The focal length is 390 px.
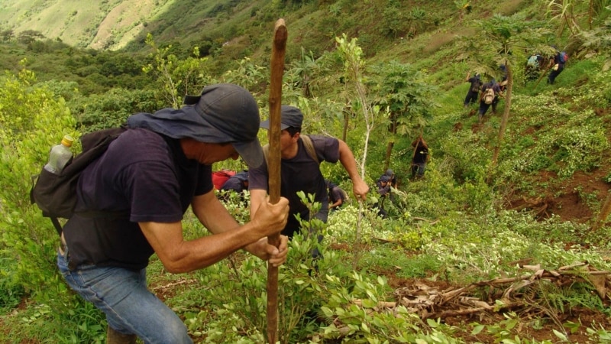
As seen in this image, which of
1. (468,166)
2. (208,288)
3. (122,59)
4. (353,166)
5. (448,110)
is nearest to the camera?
(208,288)

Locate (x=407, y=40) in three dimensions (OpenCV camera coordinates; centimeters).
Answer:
(743, -955, 2853)

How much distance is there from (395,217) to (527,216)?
228cm

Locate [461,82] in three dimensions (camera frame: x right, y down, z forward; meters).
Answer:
(5.85, -3.33, 14.67)

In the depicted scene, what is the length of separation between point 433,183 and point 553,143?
314 cm

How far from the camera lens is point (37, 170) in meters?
3.06

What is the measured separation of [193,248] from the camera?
1.71m

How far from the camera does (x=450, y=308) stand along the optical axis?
2699 millimetres

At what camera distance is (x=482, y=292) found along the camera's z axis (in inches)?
110

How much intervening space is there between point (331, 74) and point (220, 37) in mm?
52853

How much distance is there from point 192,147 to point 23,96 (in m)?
6.88

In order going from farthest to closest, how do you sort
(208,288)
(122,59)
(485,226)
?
(122,59), (485,226), (208,288)

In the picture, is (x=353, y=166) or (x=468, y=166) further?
(x=468, y=166)

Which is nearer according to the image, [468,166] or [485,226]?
[485,226]

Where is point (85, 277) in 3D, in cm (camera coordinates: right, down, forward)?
(-114, 55, 203)

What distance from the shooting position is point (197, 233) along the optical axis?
2814 millimetres

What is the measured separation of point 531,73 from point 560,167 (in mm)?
4839

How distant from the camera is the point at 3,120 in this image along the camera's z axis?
20.3 ft

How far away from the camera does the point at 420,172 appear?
31.0ft

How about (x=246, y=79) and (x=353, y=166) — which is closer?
(x=353, y=166)

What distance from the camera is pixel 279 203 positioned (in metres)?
1.68

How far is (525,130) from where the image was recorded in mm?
9273

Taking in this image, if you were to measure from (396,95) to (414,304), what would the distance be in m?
6.38
